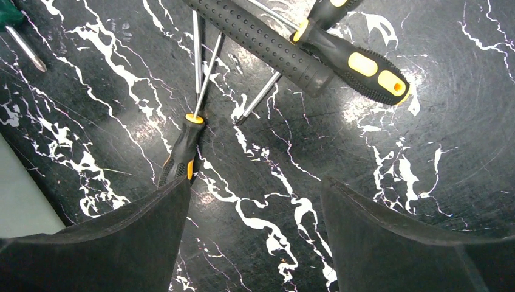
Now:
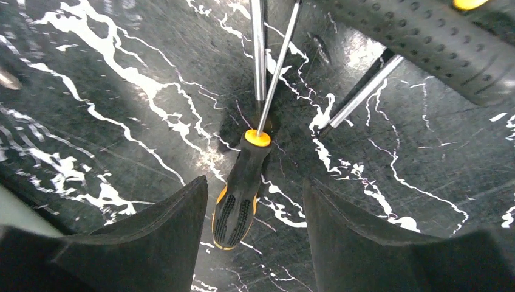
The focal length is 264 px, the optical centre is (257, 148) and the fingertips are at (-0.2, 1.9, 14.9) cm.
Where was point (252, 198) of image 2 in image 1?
[187, 163]
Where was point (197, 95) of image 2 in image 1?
[160, 88]
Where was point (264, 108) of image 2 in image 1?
[199, 97]
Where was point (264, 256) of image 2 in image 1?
[199, 229]
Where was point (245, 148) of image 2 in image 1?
[184, 123]
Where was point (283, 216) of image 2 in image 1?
[214, 190]
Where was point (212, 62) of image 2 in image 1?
[171, 66]
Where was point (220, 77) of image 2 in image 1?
[175, 77]
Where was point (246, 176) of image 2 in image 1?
[183, 144]
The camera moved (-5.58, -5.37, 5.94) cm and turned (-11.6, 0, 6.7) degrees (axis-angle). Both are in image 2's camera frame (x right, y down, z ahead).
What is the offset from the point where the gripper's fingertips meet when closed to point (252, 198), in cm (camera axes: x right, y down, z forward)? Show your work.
Same point in image 1: (187, 163)
Lens distortion: small
Without the rotation = (187, 163) rotated by (11.6, 0, -6.7) degrees = (186, 118)
Parallax in y = 118 - 198 = -80 px
Pixels from centre = 118 - 148 = -30 px
Depth = (focal length * move down - pixels from centre * move ahead) / parallax = (264 * (-5.37) - (-30) * 5.94) / (-80) = (-1417.68 - (-178.2)) / (-80) = -1239.48 / (-80) = 15.5 cm
Right of the camera = (x - centre x) * depth / focal length = (252 - 257) * 15.5 / 264 = -0.3 cm
Down from the camera = (y - centre y) * depth / focal length = (198 - 148) * 15.5 / 264 = 2.9 cm
Offset = (right, down, depth) - fingertips = (-0.3, 2.9, 15.5) - (-0.2, 1.9, 14.9) = (-0.1, 1.0, 0.6) cm
Between the fingers? maybe
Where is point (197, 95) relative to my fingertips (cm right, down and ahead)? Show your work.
Same point in image 1: (160, 88)
Lens distortion: small
Without the rotation = (160, 88) rotated by (11.6, 0, -6.7) degrees = (144, 41)
Parallax in y = 41 - 95 = -54 px
Pixels from centre = 41 - 148 = -107 px
Depth = (focal length * move down - pixels from centre * move ahead) / parallax = (264 * (-5.37) - (-107) * 5.94) / (-54) = (-1417.68 - (-635.58)) / (-54) = -782.1 / (-54) = 14.5 cm
Right of the camera = (x - centre x) * depth / focal length = (197 - 257) * 14.5 / 264 = -3.3 cm
Down from the camera = (y - centre y) * depth / focal length = (95 - 148) * 14.5 / 264 = -2.9 cm
Offset = (right, down, depth) - fingertips = (-3.3, -2.9, 14.5) - (-0.2, 1.9, 14.9) = (-3.1, -4.8, -0.4) cm
Between the fingers? no
